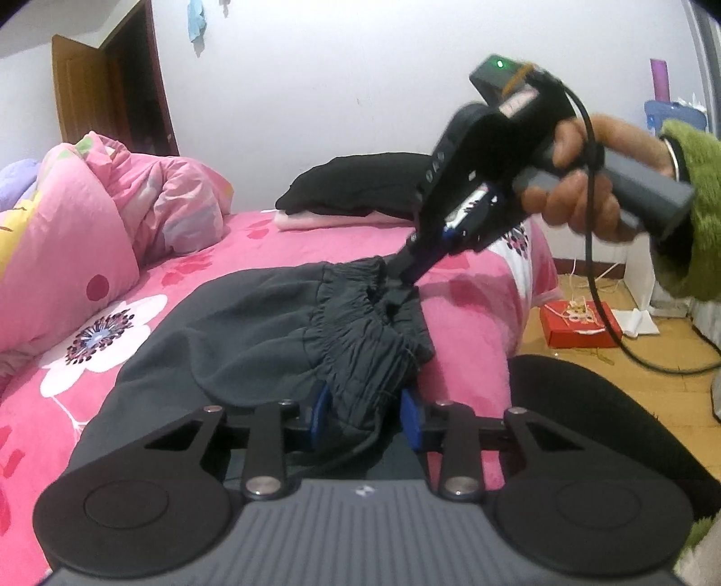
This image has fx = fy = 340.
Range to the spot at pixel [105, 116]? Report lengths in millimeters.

~1578 mm.

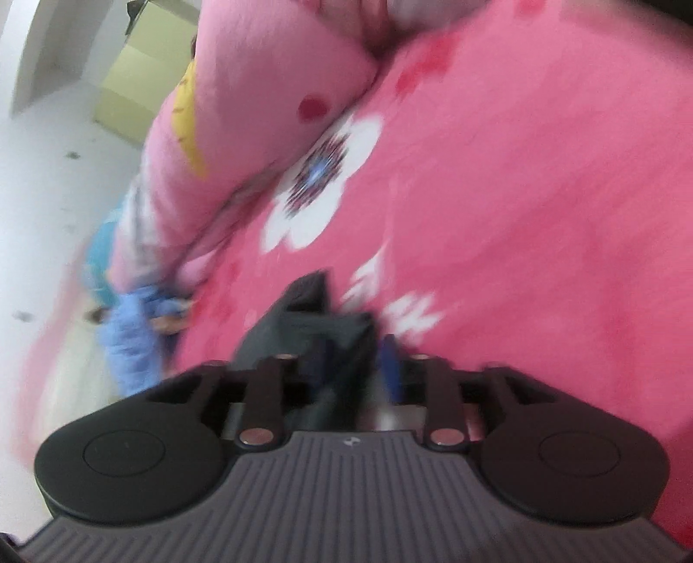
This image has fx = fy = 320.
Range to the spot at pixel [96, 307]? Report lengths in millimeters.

~1218 mm.

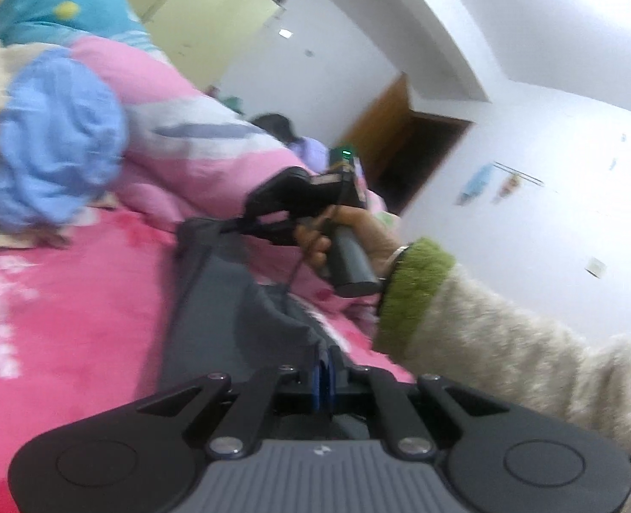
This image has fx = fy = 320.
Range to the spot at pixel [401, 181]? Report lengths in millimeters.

~2747 mm.

